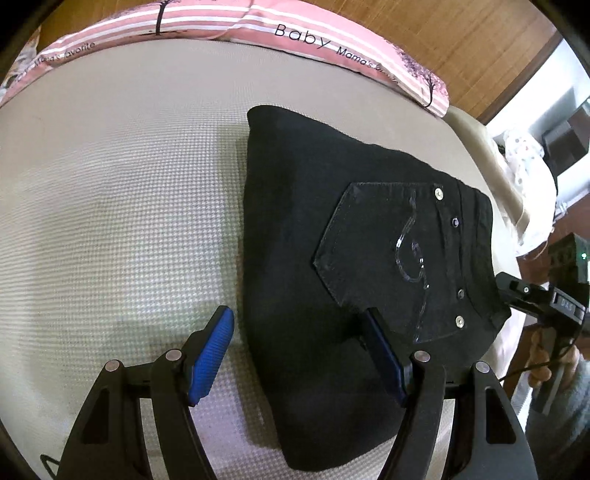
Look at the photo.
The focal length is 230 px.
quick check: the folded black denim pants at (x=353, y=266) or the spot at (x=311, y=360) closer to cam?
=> The spot at (x=311, y=360).
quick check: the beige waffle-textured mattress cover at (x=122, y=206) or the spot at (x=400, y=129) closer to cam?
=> The beige waffle-textured mattress cover at (x=122, y=206).
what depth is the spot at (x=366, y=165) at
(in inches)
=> 5.7 in.
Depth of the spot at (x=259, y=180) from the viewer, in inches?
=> 5.1 in.
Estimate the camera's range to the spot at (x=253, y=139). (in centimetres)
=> 13.9 cm.
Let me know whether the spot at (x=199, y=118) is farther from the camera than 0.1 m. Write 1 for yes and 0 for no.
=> 1
